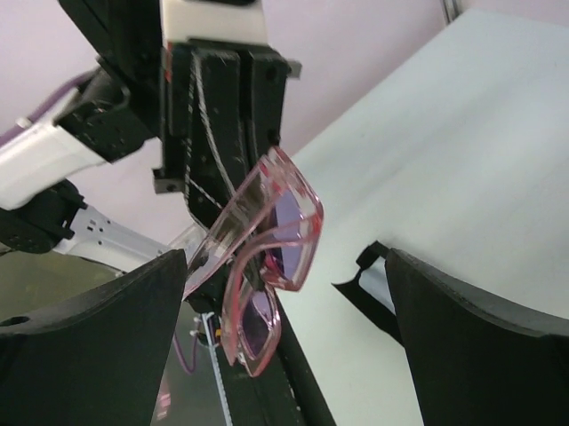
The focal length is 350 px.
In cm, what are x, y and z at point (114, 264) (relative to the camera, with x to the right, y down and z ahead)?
(-25.3, 7.1, 50.2)

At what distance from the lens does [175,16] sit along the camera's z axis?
168 mm

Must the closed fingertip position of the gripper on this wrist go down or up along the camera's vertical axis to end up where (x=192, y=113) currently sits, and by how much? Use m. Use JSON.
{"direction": "up", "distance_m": 0.071}

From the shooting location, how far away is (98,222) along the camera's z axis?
0.486 m

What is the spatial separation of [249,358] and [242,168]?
10.8 centimetres

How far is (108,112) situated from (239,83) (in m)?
0.140

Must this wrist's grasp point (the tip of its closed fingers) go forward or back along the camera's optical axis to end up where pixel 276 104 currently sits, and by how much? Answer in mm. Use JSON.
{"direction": "forward", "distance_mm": 39}

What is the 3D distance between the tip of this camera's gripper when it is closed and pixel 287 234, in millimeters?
13

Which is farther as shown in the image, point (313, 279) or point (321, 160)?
point (321, 160)

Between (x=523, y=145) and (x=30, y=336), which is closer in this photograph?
(x=30, y=336)

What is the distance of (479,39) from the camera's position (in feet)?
2.265

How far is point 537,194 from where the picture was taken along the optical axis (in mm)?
481

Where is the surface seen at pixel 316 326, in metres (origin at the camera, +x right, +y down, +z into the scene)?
(0.045, 0.181, 0.567)

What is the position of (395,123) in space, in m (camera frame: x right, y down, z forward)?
(0.216, -0.185, 0.702)

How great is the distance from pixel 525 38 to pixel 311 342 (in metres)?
0.663

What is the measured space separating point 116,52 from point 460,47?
27.91 inches

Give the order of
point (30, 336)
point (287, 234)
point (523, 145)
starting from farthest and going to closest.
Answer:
point (523, 145), point (287, 234), point (30, 336)

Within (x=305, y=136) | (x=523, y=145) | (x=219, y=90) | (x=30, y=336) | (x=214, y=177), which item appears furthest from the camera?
(x=305, y=136)

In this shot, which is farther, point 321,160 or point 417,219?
point 321,160

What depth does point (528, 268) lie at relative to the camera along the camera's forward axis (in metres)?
0.442

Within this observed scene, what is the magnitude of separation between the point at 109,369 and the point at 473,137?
0.637 meters

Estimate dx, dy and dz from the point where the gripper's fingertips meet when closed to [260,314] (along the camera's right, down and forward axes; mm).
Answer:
(-14, 37, 38)

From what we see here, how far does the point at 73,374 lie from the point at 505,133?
647 mm

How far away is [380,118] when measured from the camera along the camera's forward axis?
0.731 meters

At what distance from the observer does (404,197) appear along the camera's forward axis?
599 millimetres

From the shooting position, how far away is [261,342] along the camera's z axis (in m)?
0.191

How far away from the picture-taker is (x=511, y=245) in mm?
466
